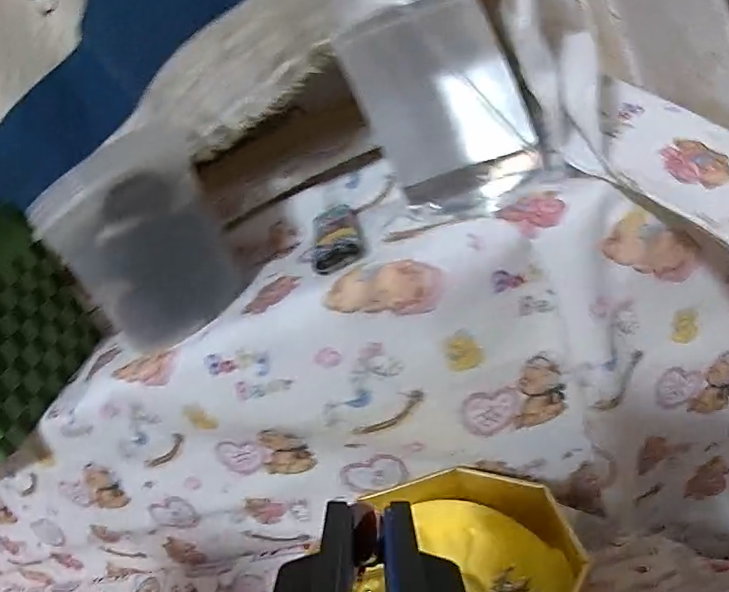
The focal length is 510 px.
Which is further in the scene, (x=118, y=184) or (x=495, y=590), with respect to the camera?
(x=118, y=184)

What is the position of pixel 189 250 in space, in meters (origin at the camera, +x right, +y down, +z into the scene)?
(-0.086, -0.024, 0.241)

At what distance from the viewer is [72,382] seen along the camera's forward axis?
0.287m

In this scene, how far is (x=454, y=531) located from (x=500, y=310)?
0.345ft

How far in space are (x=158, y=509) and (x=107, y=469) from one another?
0.041 meters

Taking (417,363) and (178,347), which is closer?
(417,363)

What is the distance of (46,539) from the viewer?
0.303 meters

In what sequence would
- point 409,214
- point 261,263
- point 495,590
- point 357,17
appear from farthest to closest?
point 261,263 > point 409,214 > point 357,17 > point 495,590

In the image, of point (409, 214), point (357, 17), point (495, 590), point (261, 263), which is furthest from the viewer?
point (261, 263)

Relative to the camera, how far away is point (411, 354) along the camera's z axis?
20.8 cm

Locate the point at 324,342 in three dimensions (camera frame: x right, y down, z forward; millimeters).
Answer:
(-17, 19, 210)

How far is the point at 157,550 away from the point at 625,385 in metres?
0.305

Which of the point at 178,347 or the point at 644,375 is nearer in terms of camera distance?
the point at 644,375

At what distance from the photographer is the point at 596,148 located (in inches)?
7.02

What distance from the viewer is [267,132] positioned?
0.359 metres

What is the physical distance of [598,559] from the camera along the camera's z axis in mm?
193

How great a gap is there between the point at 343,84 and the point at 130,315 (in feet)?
0.685

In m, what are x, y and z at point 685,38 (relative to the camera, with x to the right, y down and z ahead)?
(0.149, -0.131, 0.184)

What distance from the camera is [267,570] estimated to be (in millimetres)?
266

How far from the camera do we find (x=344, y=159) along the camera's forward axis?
29.7 centimetres

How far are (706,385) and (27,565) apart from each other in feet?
1.705

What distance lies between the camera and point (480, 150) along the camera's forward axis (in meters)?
0.221

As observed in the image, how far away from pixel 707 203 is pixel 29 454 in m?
0.383
